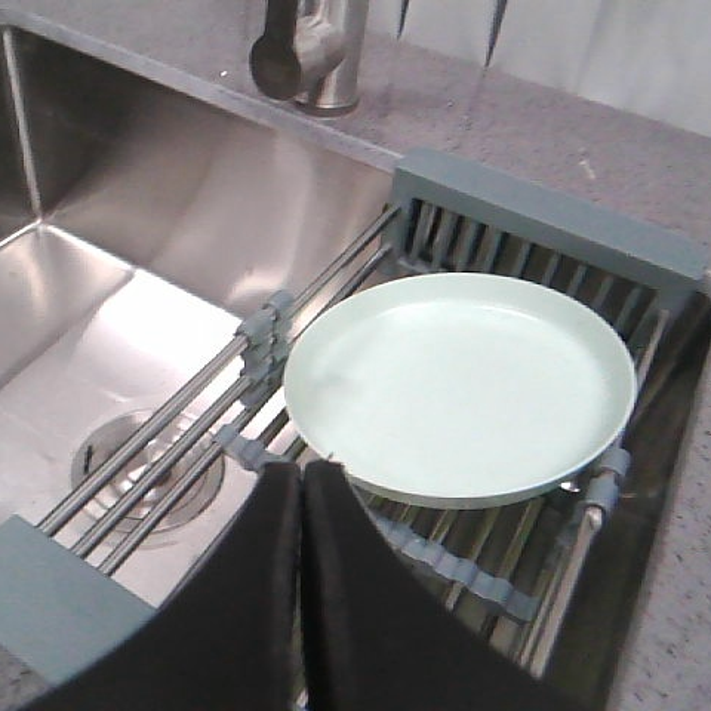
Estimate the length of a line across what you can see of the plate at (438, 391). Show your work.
Real span ≈ 18.1 cm
Opposite edges: (285, 391), (636, 391)
Span in pixels = 636 - 285 = 351 px
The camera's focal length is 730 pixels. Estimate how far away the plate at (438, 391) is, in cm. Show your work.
Depth = focal length · real span / span in pixels = 730 · 18.1 / 351 = 37.6 cm
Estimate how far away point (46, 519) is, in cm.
28.5
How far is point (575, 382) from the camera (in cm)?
40.5
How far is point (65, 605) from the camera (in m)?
0.248
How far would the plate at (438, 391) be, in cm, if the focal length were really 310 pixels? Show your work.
Depth = focal length · real span / span in pixels = 310 · 18.1 / 351 = 16.0 cm
